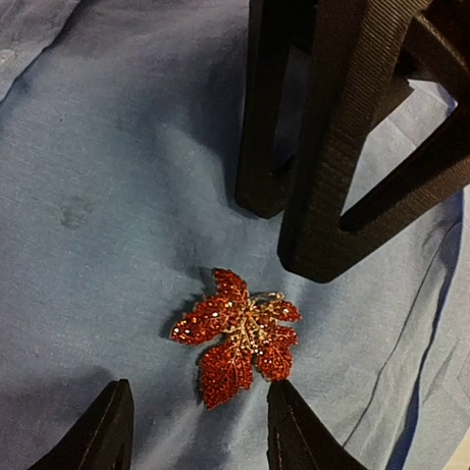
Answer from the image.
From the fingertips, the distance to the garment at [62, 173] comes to 3.1 inches.
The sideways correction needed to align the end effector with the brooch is 0.5 inches to the right.
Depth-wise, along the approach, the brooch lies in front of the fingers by 0.8 inches.
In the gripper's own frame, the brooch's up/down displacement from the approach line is 0.6 inches up.
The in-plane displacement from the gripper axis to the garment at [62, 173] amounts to 1.7 inches to the left and 2.2 inches up.
